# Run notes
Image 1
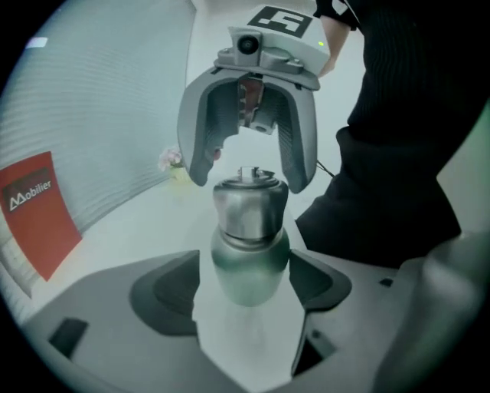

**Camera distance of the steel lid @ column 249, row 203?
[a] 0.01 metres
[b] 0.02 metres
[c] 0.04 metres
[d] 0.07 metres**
[d]

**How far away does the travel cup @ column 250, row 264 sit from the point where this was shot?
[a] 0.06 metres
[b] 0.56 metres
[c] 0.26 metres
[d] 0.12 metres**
[a]

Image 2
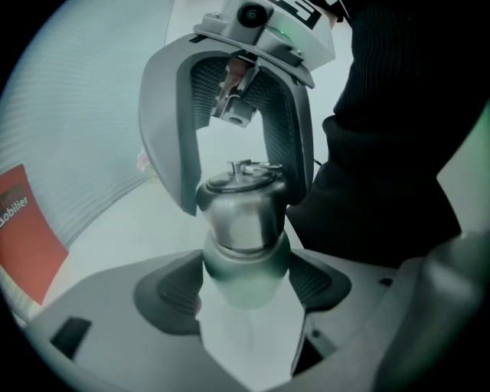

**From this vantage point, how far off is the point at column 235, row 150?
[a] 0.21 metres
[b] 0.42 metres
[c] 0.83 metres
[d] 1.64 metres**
[c]

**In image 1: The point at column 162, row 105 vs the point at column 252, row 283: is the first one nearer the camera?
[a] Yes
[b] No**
[b]

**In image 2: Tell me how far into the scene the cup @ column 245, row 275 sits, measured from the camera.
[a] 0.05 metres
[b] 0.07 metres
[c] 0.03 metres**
[b]

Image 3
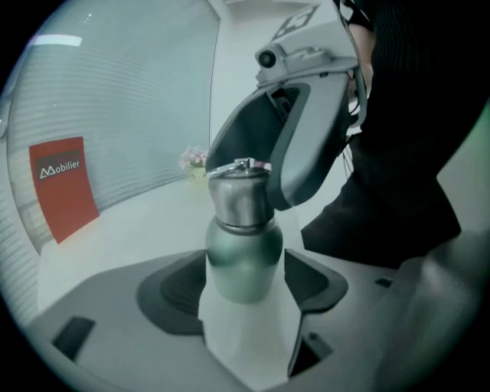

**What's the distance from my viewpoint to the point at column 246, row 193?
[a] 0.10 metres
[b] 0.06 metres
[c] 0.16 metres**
[b]

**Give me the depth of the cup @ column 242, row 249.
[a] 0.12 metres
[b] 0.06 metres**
[b]

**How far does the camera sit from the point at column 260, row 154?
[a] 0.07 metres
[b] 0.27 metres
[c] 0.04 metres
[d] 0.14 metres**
[d]

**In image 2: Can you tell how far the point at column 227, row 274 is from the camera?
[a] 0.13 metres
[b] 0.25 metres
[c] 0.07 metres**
[c]

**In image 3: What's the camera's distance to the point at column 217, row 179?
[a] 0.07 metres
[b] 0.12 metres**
[a]

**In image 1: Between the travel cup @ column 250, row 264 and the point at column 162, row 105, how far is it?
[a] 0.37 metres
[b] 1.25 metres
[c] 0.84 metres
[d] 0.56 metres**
[c]

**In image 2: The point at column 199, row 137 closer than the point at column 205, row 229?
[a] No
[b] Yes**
[a]

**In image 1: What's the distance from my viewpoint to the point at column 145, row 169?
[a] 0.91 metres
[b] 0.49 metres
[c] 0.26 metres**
[b]

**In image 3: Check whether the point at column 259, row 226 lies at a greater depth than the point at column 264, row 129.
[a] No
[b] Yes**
[a]

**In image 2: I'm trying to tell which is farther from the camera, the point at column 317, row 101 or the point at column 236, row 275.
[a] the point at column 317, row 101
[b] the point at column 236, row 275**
[a]

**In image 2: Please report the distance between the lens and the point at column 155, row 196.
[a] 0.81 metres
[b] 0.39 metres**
[b]

